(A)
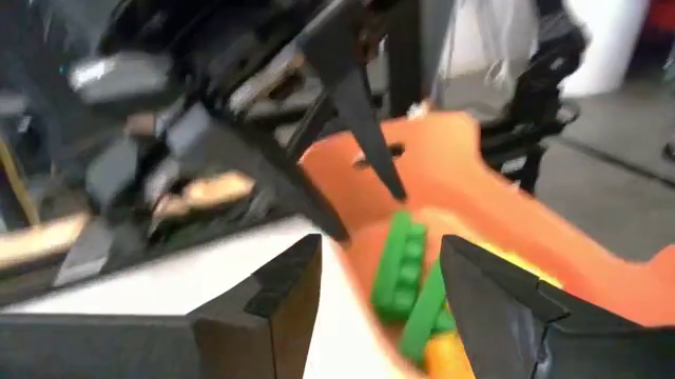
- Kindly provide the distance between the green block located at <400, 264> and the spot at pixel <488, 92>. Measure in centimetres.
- 282.4 cm
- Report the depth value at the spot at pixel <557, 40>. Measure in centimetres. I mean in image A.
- 47.5 cm
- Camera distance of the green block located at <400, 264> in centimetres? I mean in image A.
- 31.3 cm
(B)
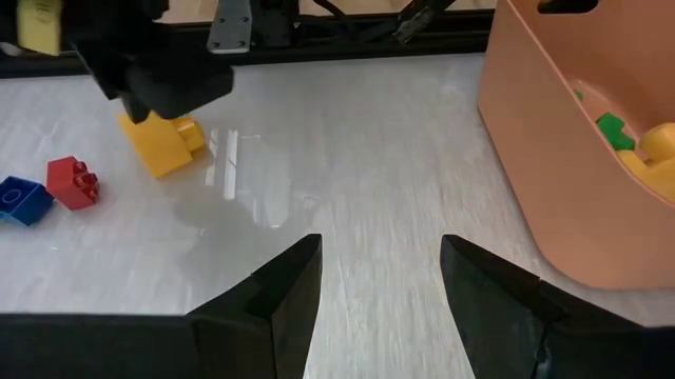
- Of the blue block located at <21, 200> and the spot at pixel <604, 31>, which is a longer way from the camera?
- the spot at pixel <604, 31>
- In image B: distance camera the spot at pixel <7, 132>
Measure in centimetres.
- 34.9 cm
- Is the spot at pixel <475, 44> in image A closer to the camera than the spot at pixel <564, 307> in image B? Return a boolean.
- false
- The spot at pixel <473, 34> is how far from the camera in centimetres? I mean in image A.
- 288.2 cm
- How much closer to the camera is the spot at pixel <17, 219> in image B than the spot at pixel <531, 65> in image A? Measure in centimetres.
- 22.7 cm
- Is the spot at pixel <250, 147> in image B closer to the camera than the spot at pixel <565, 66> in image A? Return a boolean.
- true
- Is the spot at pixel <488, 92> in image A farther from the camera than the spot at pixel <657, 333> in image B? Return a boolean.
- true
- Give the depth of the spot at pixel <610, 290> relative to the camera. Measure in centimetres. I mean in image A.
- 24.0 cm
